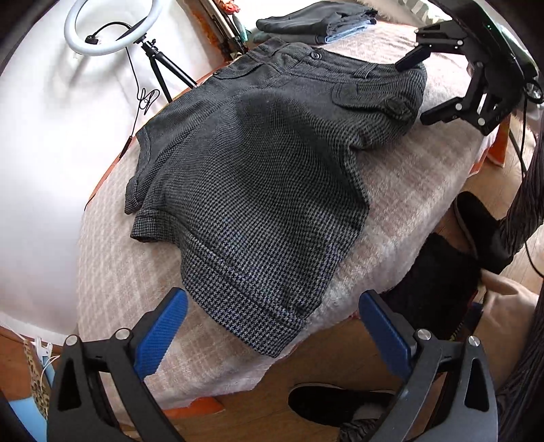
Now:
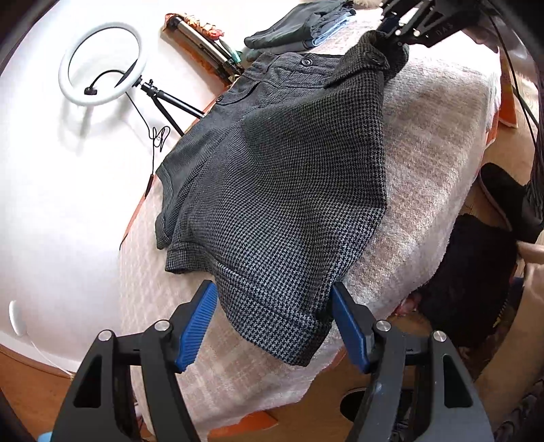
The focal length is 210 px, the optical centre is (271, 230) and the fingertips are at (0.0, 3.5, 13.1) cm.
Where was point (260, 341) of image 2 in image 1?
[233, 327]
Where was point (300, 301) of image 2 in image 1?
[276, 291]
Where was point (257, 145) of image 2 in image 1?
[248, 125]
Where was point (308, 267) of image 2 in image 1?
[286, 257]
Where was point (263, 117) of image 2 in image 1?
[261, 99]
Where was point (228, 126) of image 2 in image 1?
[222, 100]
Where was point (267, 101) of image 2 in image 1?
[267, 83]
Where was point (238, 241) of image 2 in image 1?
[218, 218]
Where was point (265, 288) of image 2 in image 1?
[243, 273]
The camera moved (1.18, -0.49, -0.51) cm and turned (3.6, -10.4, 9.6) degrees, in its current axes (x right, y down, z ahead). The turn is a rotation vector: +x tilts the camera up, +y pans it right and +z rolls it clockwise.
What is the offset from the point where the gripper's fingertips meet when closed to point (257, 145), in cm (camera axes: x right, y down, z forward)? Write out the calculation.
Match in image 1: (248, 125)
Lens distortion: too large to triangulate
Depth by eye: about 19.5 cm
Right of the camera: about -1.4 cm
Down from the camera: about -8.4 cm
From the fingertips = (right, down, depth) - fingertips = (-1.4, -8.4, 19.5) - (0.0, 3.5, 13.1) = (-1.4, -11.9, 6.4) cm
Would the fingertips close on that exact spot? no
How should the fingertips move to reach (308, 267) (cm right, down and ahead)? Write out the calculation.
Match in image 1: (286, 257)
Lens distortion: small
With the camera's turn undone = (286, 257) rotated by (-3.6, 10.4, -9.6) degrees = (331, 265)
Parallax in x = 331 - 308 = 23 px
Pixels from centre = 331 - 271 = 60 px
Depth = (focal length * move right - pixels from centre * move ahead) / parallax = (210 * 1.18 - 60 * (-0.51)) / 23 = (247.8 - (-30.6)) / 23 = 278.4 / 23 = 12.1 cm
Right of the camera = (x - centre x) * depth / focal length = (308 - 271) * 12.1 / 210 = 2.1 cm
Down from the camera = (y - centre y) * depth / focal length = (267 - 230) * 12.1 / 210 = 2.1 cm
From the fingertips = (right, down, depth) - fingertips = (2.1, 2.1, 12.1) - (0.0, 3.5, 13.1) = (2.1, -1.4, -1.0) cm
Would the fingertips close on that exact spot? maybe
